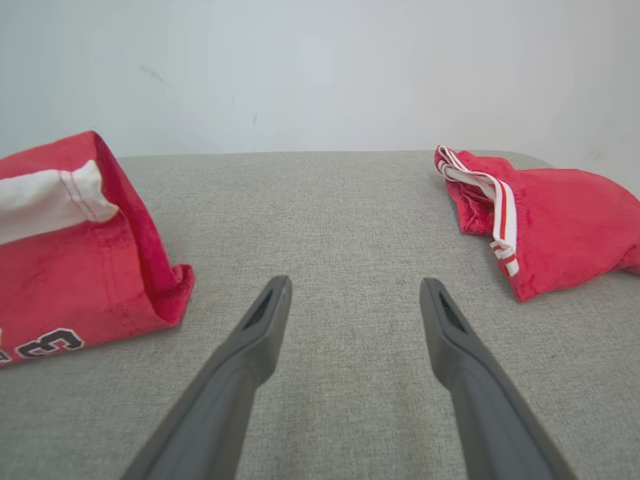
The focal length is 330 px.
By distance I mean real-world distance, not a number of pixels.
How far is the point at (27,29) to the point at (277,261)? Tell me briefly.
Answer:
About 664 millimeters, straight-line.
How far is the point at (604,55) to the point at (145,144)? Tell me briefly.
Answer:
About 897 millimeters, straight-line.
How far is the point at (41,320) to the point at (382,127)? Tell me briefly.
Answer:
About 594 millimeters, straight-line.
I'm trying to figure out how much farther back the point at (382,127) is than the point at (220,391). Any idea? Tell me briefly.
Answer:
Looks like 566 millimeters.
